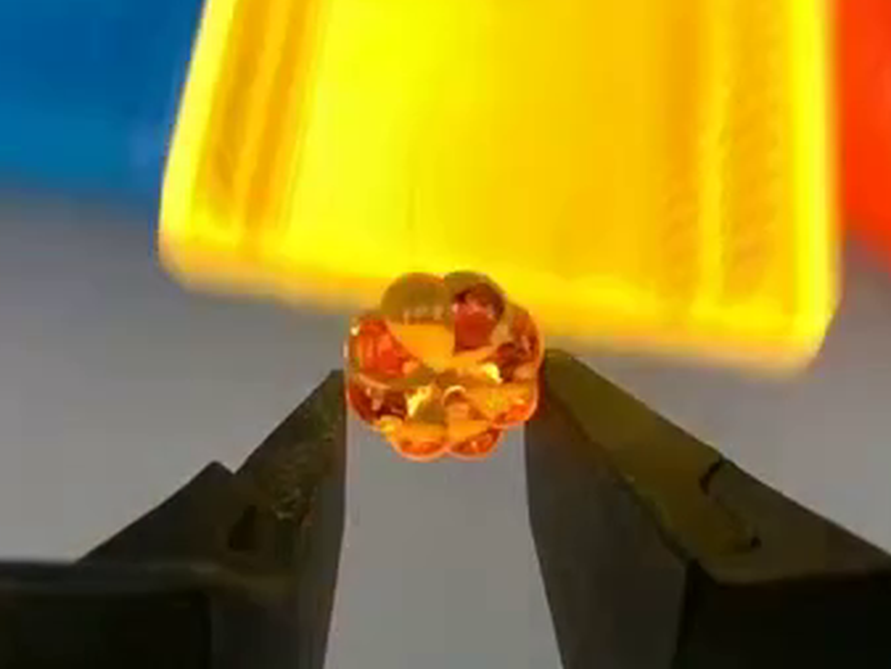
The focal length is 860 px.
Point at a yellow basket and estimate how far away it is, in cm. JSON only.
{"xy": [508, 78], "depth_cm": 21.9}
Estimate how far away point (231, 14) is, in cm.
15.2
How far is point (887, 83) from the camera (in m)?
0.21
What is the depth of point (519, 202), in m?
0.21
